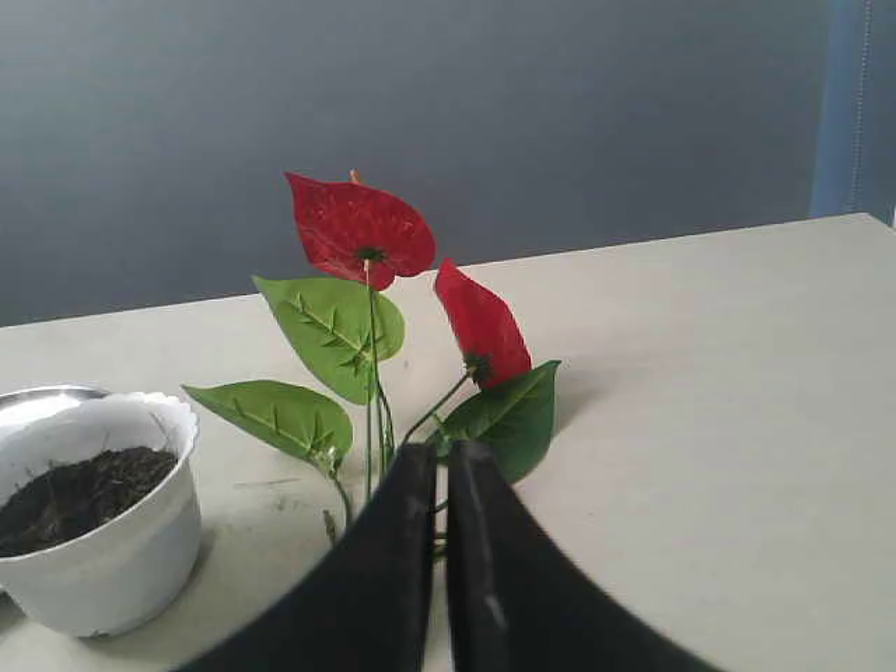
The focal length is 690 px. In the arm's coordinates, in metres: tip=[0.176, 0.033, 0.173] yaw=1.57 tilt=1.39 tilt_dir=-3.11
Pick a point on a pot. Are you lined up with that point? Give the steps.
Pot: pixel (100, 539)
Going straight down, the gripper lands: below the picture
Error right in the picture ≈ -0.174 m
Error up in the picture ≈ 0.127 m
Picture right, in the arm's axes = (cos(yaw), sin(yaw)) = (cos(1.57), sin(1.57)) = (0.001, 1.000)
Picture up, in the arm's axes = (-sin(yaw), cos(yaw)) = (-1.000, 0.001)
Move = error right · picture right + error up · picture up = -0.174 · (0.001, 1.000) + 0.127 · (-1.000, 0.001) = (-0.127, -0.174) m
Target = tip + move = (0.176, 0.033) + (-0.127, -0.174) = (0.049, -0.141) m
Distance to move = √((-0.127)² + (-0.174)²) = 0.215 m
Lined up (within 0.02 m)? 0.215 ≥ 0.02, so no
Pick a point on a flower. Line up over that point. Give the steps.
Flower: pixel (368, 231)
Going straight down, the gripper lands: below the picture
Error right in the picture ≈ -0.062 m
Error up in the picture ≈ 0.330 m
Picture right, in the arm's axes = (cos(yaw), sin(yaw)) = (cos(1.57), sin(1.57)) = (0.001, 1.000)
Picture up, in the arm's axes = (-sin(yaw), cos(yaw)) = (-1.000, 0.001)
Move = error right · picture right + error up · picture up = -0.062 · (0.001, 1.000) + 0.330 · (-1.000, 0.001) = (-0.330, -0.062) m
Target = tip + move = (0.176, 0.033) + (-0.330, -0.062) = (-0.154, -0.029) m
Distance to move = √((-0.330)² + (-0.062)²) = 0.336 m
Lined up to begin with (within 0.02 m)? 0.336 ≥ 0.02, so no
